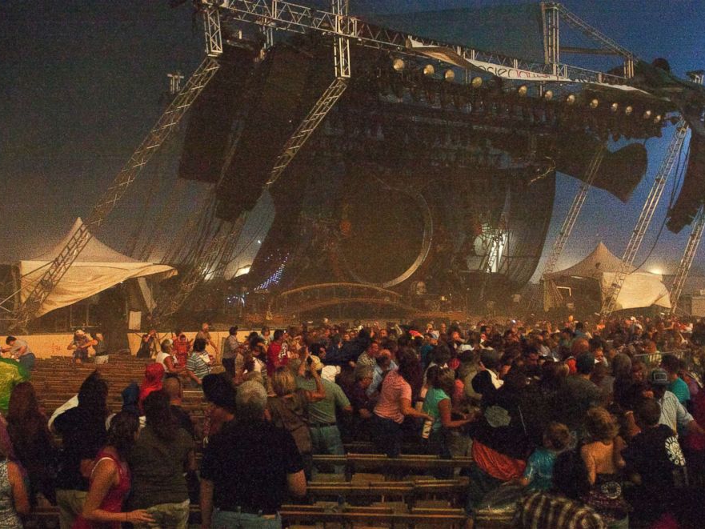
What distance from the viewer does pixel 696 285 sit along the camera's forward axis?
45.6 metres

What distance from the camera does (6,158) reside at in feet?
81.8

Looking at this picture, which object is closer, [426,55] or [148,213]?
[426,55]

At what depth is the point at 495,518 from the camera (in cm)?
407

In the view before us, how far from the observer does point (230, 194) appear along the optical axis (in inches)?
858

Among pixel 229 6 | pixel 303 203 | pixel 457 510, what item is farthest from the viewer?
pixel 303 203

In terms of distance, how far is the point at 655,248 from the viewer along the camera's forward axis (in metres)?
42.3

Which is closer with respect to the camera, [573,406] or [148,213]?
[573,406]

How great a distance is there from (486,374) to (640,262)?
4040 cm

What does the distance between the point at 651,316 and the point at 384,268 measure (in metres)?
12.8

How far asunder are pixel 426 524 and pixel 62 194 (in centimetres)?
2439

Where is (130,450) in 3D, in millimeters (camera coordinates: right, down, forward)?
(-1080, 905, 3696)

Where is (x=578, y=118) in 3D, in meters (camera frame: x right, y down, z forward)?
(8.96, -5.80, 30.34)

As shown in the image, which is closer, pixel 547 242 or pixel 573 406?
pixel 573 406

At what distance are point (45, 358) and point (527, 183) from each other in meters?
22.9

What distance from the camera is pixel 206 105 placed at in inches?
886

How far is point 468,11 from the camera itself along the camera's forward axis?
25.6 m

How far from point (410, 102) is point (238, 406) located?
27.0 metres

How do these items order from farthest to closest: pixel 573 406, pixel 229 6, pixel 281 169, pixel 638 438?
pixel 281 169, pixel 229 6, pixel 573 406, pixel 638 438

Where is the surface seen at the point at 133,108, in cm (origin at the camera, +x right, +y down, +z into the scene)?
(-785, -558, 2714)

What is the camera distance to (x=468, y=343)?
37.0 ft

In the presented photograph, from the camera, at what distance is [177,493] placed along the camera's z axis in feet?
12.3

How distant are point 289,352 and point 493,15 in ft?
61.0
